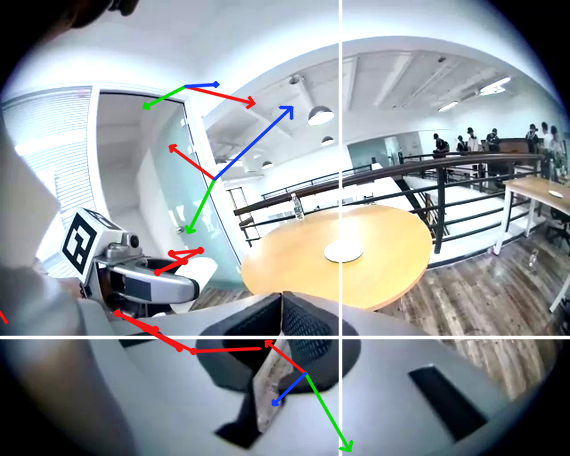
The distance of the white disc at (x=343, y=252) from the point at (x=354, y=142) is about 7.249m.
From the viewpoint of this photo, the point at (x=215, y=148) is 4.199m away.
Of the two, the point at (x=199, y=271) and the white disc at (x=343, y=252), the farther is the white disc at (x=343, y=252).
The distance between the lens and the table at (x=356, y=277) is 0.369m.
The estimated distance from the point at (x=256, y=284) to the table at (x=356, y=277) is 0.366m.
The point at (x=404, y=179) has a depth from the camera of 4.774m.
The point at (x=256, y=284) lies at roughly 0.499m from the camera.
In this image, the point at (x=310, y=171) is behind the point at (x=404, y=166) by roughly 5.695m.
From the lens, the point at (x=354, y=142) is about 5.577m away.
